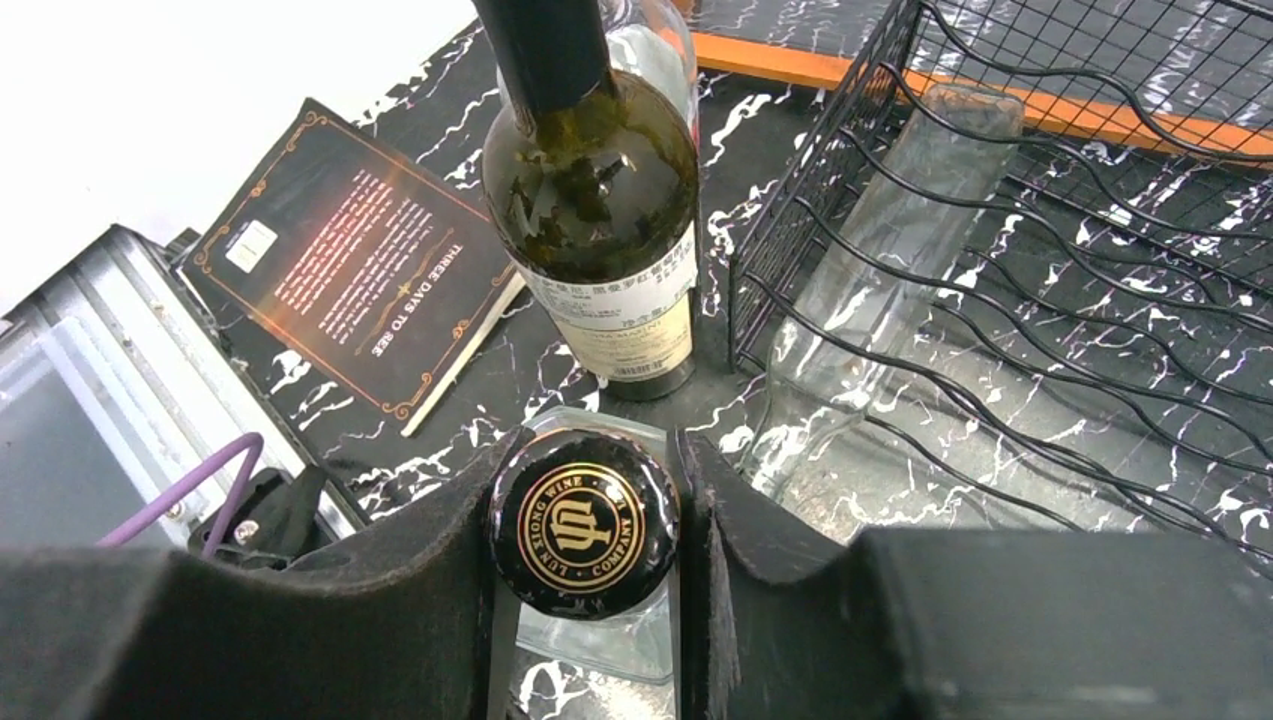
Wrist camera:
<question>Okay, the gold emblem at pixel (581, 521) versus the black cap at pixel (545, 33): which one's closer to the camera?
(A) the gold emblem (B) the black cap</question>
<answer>(A)</answer>
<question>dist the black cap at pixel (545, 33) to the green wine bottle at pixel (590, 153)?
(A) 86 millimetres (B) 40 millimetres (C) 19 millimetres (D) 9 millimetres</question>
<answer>(B)</answer>
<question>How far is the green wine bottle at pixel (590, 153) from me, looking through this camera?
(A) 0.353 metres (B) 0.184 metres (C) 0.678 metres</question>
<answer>(B)</answer>
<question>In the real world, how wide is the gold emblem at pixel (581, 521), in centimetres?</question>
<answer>1.9 centimetres</answer>
